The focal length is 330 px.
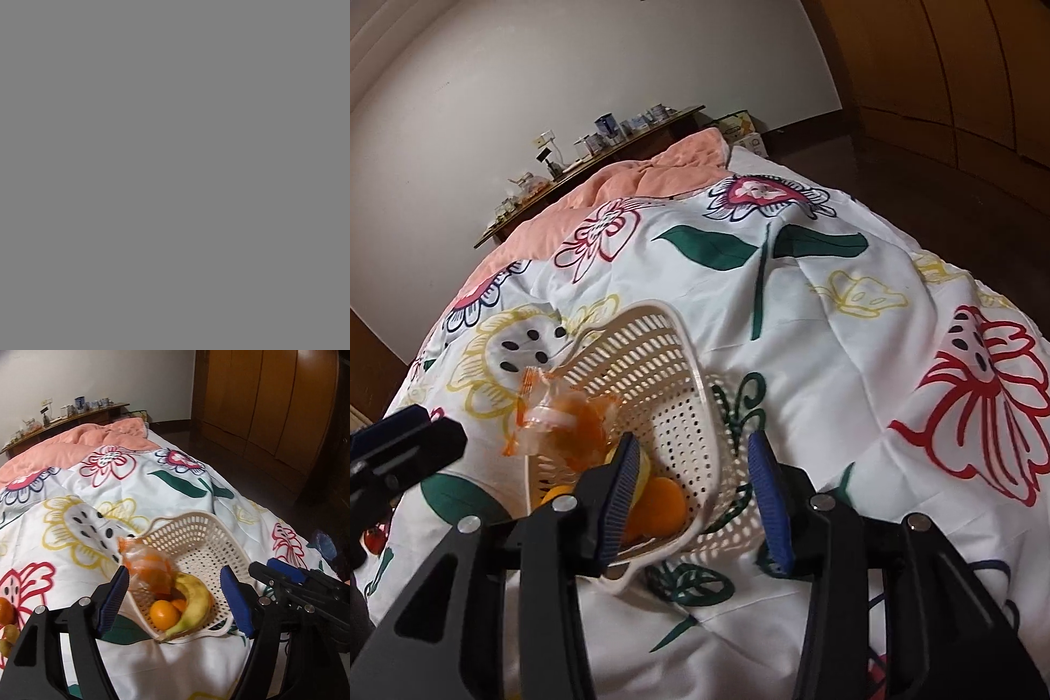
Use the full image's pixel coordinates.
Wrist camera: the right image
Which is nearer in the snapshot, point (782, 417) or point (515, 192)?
point (782, 417)

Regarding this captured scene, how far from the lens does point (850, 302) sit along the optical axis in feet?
0.841

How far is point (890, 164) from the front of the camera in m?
1.629

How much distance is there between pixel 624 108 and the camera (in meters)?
2.122

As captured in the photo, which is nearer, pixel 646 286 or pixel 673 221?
pixel 646 286

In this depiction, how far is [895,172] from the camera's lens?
61.14 inches

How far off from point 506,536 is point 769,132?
3.239 m

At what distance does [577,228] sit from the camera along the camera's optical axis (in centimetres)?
54.1

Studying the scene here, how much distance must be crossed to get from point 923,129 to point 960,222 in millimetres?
590

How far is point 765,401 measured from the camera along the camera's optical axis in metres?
0.205

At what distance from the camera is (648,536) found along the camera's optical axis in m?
0.196

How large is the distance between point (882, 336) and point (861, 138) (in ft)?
9.690

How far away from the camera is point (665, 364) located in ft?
0.838

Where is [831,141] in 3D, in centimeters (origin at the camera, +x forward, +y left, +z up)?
(233.5, -116.4, 184.1)

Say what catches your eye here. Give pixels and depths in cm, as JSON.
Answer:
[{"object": "oranges", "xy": [661, 503], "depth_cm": 19.5}, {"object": "bag", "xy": [556, 420], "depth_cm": 22.1}]

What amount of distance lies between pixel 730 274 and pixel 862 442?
19.8 cm

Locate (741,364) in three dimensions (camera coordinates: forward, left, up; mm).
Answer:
(233, -30, -10)

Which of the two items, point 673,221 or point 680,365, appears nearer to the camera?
point 680,365
